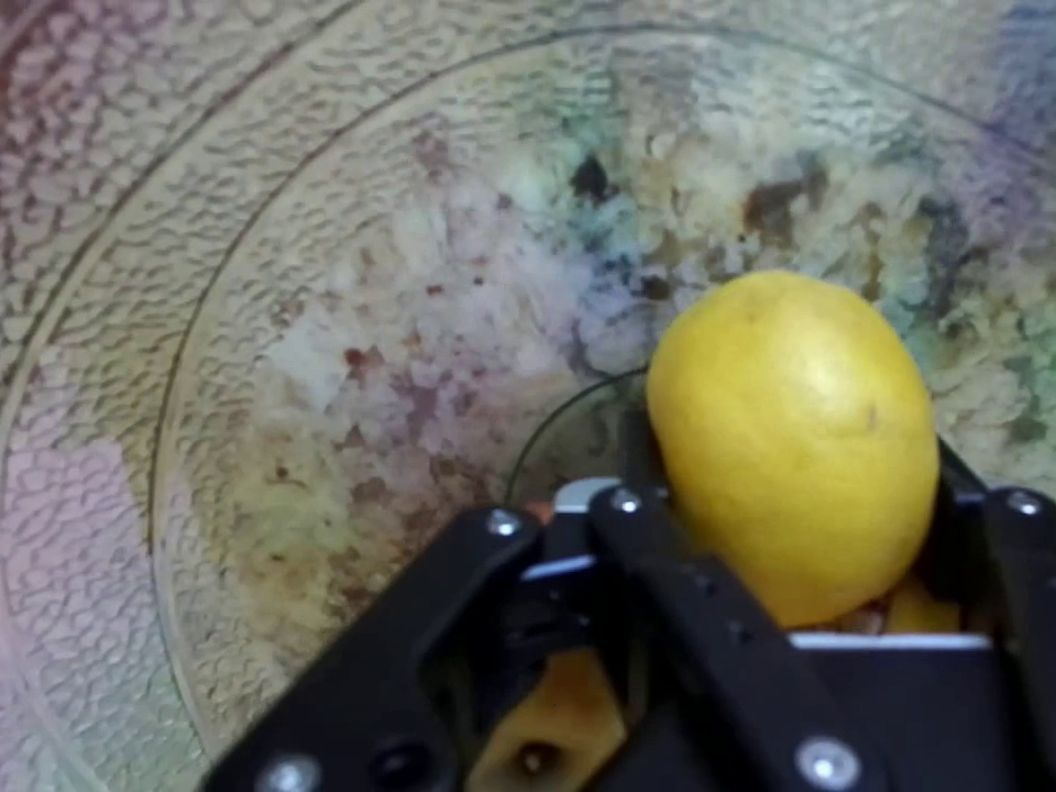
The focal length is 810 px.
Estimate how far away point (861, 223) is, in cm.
18.1
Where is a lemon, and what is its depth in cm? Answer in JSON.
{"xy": [787, 392], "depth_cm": 13.4}
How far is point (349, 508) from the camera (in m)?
0.21
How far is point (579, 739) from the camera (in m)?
0.14
